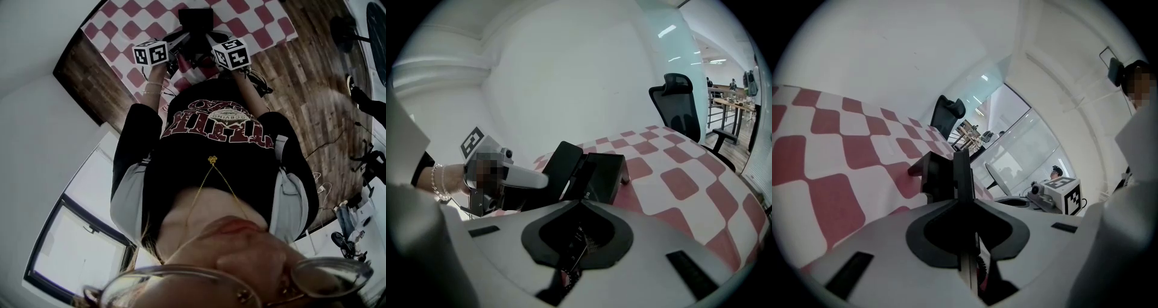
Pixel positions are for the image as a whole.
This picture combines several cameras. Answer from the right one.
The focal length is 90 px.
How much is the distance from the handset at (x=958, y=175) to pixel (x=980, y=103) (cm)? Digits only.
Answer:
228.8
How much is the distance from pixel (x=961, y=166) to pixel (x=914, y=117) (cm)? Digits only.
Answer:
126.0
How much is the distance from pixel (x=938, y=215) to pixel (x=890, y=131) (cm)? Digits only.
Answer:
27.8
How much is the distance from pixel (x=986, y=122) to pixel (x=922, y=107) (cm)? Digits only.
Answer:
184.6
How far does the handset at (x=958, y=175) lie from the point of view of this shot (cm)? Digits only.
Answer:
11.0
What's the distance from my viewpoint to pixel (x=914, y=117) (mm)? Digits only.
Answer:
1063
